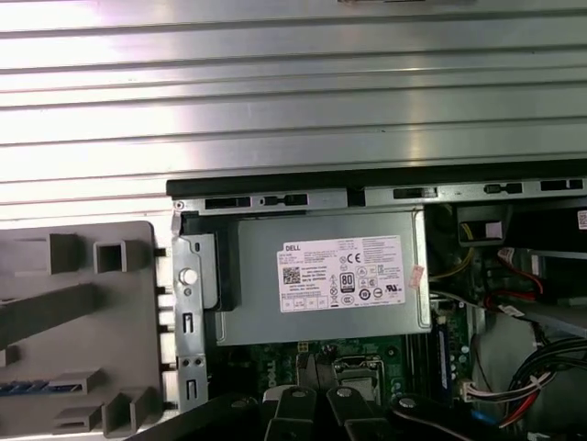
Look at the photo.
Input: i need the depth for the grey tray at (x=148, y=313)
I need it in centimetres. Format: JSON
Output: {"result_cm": 37.0}
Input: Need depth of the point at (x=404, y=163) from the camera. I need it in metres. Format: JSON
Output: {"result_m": 0.387}
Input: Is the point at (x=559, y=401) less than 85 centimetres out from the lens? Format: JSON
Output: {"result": true}
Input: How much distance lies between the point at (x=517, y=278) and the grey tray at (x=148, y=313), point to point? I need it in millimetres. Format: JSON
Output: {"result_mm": 354}
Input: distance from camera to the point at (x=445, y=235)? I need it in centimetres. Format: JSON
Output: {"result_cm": 37.9}
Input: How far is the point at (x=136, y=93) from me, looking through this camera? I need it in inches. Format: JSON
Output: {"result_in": 15.1}
